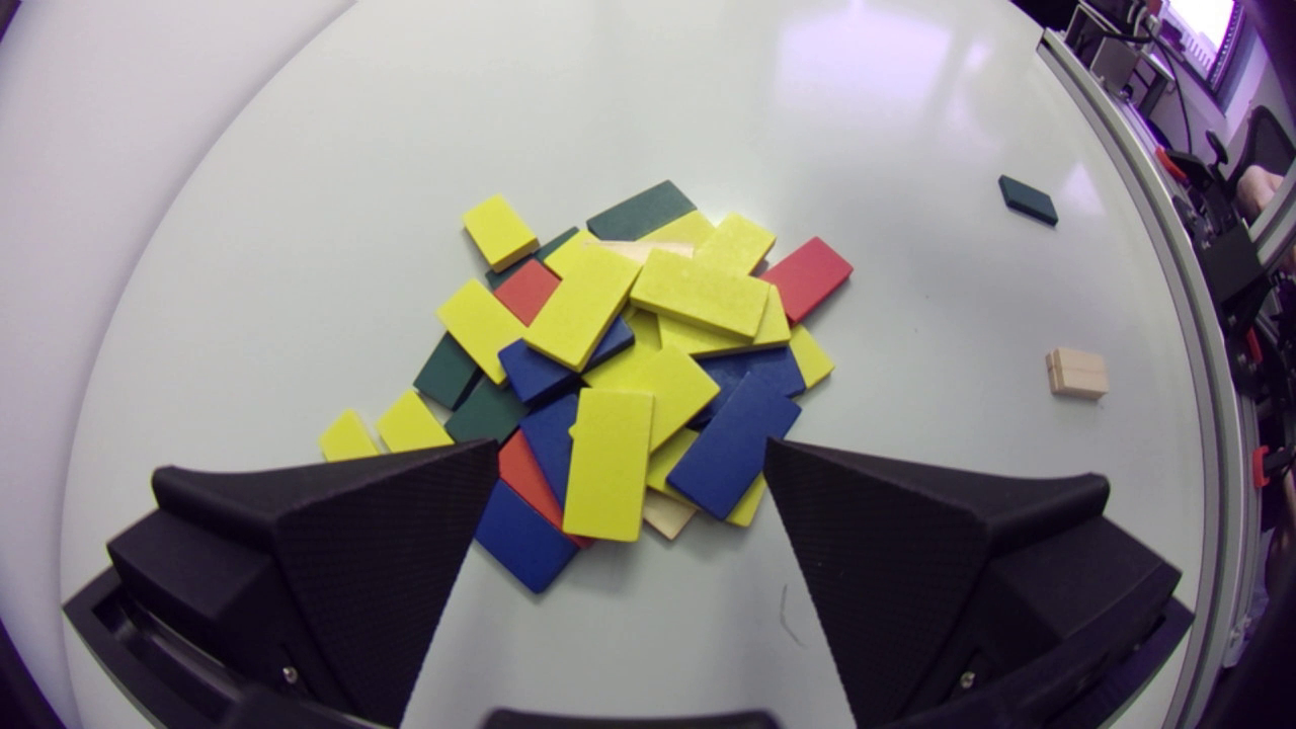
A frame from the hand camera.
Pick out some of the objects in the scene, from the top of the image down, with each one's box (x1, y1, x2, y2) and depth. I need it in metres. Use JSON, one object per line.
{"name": "yellow wooden block", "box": [463, 194, 539, 272], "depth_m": 0.180}
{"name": "yellow wooden block", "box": [640, 211, 715, 245], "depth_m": 0.179}
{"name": "yellow wooden block", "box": [694, 213, 776, 275], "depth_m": 0.167}
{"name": "red wooden block", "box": [759, 236, 854, 324], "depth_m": 0.161}
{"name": "yellow wooden block", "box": [524, 246, 639, 372], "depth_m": 0.145}
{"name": "yellow wooden block", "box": [630, 250, 770, 341], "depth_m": 0.148}
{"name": "red wooden block", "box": [494, 259, 560, 326], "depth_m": 0.166}
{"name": "yellow wooden block", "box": [436, 279, 525, 385], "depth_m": 0.162}
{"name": "yellow wooden block", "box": [659, 287, 791, 357], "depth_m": 0.143}
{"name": "yellow wooden block", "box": [789, 324, 835, 390], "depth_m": 0.149}
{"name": "blue wooden block", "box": [498, 339, 578, 406], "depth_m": 0.143}
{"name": "yellow wooden block", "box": [621, 346, 719, 451], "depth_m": 0.134}
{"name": "blue wooden block", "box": [667, 373, 801, 520], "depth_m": 0.128}
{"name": "yellow wooden block", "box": [563, 389, 653, 542], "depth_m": 0.120}
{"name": "yellow wooden block", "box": [376, 390, 454, 453], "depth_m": 0.151}
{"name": "blue wooden block", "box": [519, 393, 578, 506], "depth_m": 0.141}
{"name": "yellow wooden block", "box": [319, 409, 380, 462], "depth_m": 0.149}
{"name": "red wooden block", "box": [498, 430, 593, 549], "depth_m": 0.141}
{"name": "blue wooden block", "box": [476, 480, 578, 593], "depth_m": 0.131}
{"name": "yellow wooden block", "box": [643, 490, 698, 541], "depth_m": 0.132}

